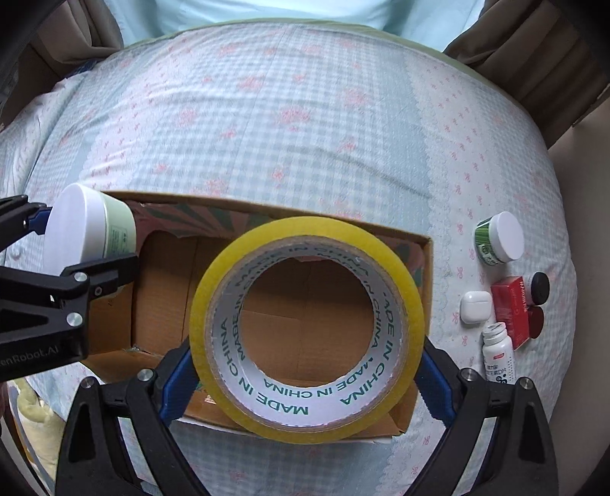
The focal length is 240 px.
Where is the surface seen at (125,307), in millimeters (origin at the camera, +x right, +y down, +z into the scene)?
(-213, 55, 213)

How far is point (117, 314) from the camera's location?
0.653 ft

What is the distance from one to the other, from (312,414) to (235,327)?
2.24 inches

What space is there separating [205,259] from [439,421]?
37.6 cm

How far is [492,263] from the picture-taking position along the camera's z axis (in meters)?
0.26

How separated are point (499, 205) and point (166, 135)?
1.790 ft

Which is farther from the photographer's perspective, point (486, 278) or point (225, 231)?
point (486, 278)

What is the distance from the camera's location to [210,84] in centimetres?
29.2

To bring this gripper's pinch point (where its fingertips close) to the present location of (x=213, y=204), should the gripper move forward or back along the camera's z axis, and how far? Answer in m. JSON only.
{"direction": "forward", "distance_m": 0.035}

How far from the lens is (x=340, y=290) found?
251mm

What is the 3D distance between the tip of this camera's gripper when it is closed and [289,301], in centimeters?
12.0

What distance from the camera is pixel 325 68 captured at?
303 mm

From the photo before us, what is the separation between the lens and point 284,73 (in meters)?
0.30

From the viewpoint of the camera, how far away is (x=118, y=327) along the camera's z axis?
0.20m

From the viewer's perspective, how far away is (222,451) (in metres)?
0.21

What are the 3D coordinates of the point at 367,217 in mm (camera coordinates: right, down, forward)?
(74, -52, 269)

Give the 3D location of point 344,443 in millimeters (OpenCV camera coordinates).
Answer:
(48, 226, 222)

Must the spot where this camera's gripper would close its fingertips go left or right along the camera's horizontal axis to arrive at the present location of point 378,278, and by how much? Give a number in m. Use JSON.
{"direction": "right", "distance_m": 0.029}

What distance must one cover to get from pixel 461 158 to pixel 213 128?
38.2cm

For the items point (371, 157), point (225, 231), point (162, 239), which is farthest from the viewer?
point (371, 157)

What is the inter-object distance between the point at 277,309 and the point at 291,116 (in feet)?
0.84

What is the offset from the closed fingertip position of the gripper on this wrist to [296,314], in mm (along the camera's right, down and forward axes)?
(-11, 21, 117)

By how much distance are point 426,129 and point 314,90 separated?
0.614ft

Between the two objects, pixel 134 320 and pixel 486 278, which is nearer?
pixel 134 320

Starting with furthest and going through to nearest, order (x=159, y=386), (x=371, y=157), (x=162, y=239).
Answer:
(x=371, y=157) > (x=162, y=239) > (x=159, y=386)

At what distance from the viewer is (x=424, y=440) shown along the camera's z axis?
22.1 centimetres

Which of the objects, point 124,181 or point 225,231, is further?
point 124,181
